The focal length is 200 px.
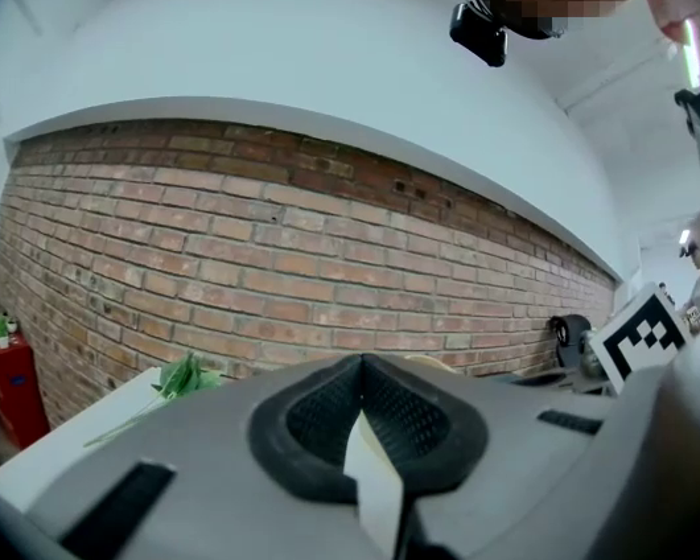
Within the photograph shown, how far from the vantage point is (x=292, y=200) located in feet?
1.595

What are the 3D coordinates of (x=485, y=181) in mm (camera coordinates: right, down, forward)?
(416, -296, 492)

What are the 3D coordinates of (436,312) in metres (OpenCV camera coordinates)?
(0.263, 0.102, 0.579)

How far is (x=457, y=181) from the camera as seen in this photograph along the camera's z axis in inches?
21.17

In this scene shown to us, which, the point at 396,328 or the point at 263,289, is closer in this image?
the point at 263,289

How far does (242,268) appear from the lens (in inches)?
18.13

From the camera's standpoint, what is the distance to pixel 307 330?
0.494 metres

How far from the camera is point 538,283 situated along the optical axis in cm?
71.8

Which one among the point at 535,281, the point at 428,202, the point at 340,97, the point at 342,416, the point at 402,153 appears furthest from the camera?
the point at 535,281

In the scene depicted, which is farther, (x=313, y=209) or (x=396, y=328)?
(x=396, y=328)

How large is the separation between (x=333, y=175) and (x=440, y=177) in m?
0.371

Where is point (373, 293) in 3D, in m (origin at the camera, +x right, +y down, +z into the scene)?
(0.062, 0.038, 0.533)

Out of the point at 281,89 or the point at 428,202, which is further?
the point at 428,202

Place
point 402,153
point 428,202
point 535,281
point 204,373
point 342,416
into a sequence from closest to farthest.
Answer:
point 342,416 → point 204,373 → point 402,153 → point 428,202 → point 535,281

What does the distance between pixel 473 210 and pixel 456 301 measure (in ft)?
1.114

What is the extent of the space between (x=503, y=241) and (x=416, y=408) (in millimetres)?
852

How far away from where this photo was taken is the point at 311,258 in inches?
19.59

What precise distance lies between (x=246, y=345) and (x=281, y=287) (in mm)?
171

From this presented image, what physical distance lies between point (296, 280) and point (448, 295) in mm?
456

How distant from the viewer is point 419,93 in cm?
42.7

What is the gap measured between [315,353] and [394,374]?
44.5 cm

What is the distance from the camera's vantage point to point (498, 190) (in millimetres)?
517

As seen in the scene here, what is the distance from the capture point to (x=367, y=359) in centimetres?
10.7
